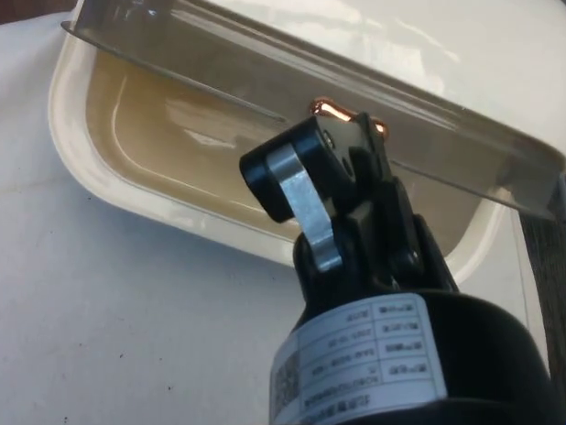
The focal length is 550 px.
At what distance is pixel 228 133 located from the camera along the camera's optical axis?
0.526m

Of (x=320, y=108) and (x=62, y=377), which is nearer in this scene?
(x=320, y=108)

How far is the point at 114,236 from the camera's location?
1.724 feet

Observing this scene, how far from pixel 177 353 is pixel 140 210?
0.212m

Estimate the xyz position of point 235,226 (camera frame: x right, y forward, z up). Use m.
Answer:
(-0.034, 0.403, -0.010)

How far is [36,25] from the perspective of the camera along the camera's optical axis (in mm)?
496

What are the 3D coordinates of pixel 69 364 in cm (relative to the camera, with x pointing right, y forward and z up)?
(-20.2, 52.9, -14.4)

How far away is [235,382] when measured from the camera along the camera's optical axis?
55.8 centimetres

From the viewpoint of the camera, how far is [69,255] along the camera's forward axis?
520 millimetres

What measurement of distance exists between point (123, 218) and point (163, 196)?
5.94 inches

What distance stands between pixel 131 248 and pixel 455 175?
32.1cm

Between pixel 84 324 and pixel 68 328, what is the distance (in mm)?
15

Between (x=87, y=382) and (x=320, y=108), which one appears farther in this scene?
(x=87, y=382)

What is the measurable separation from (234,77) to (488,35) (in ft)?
0.452

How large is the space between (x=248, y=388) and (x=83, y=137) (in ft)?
1.016

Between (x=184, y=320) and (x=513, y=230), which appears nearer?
(x=184, y=320)

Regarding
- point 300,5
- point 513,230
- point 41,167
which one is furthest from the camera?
point 513,230

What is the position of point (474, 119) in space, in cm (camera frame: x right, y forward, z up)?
(10.4, 30.4, 5.0)

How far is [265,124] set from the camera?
0.531 m

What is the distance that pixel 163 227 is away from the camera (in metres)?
0.532

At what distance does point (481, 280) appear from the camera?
591 mm

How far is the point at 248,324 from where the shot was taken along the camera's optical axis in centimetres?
55.4

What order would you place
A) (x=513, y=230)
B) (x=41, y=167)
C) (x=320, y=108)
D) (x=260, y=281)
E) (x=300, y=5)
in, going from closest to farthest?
(x=300, y=5) < (x=320, y=108) < (x=41, y=167) < (x=260, y=281) < (x=513, y=230)
